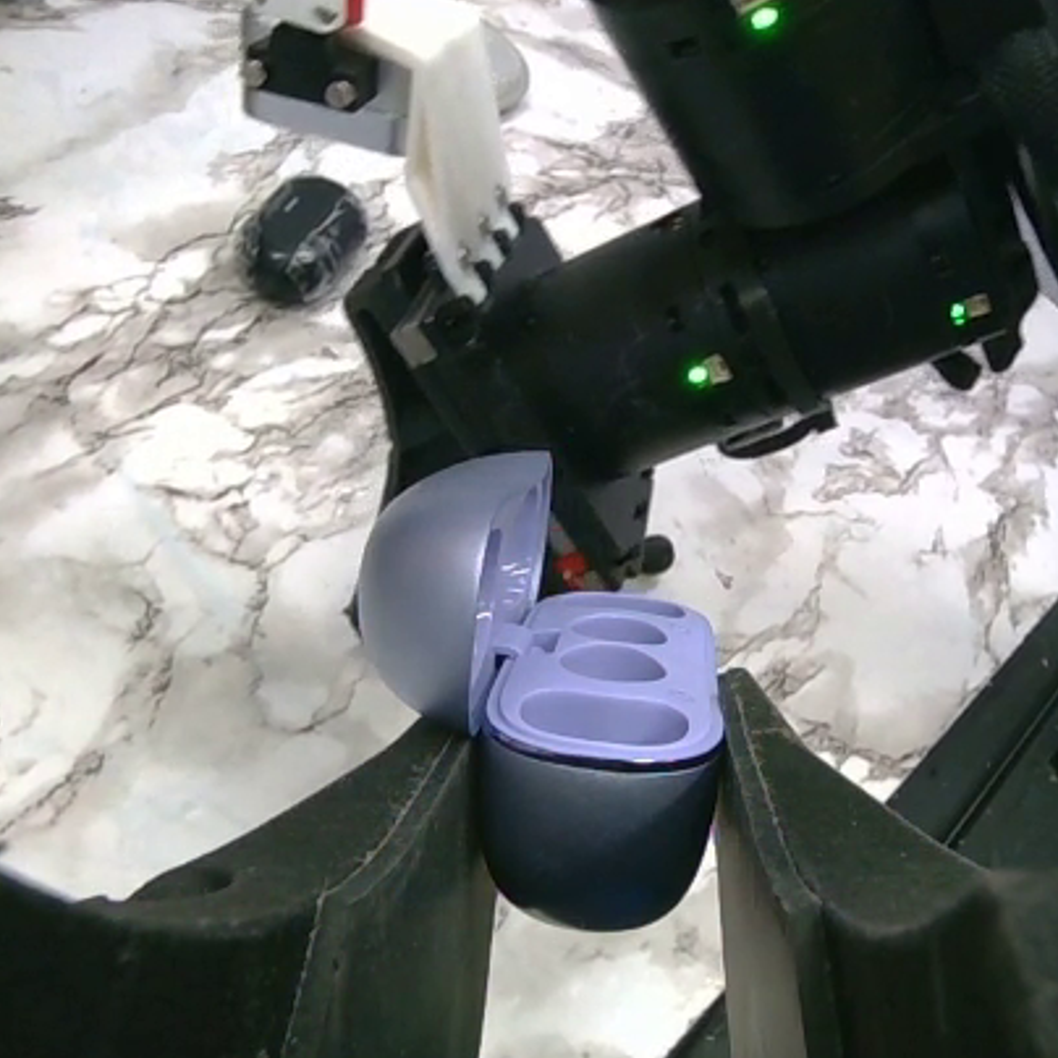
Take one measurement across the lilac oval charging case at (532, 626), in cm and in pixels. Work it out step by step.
Physical size ≈ 5.5 cm
Opposite edges: (446, 471), (682, 897)
Apparent size = sqrt((682 - 446)^2 + (897 - 471)^2) = 487 px
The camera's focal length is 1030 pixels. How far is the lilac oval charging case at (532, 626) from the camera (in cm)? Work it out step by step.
Distance from the camera = focal length * physical size / apparent size = 1030 * 5.5 / 487 = 11.6 cm
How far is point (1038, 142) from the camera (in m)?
0.19
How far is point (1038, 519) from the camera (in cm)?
55.2
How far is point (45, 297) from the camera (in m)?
0.36
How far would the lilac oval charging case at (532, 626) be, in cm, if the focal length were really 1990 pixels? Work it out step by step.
Distance from the camera = focal length * physical size / apparent size = 1990 * 5.5 / 487 = 22.5 cm
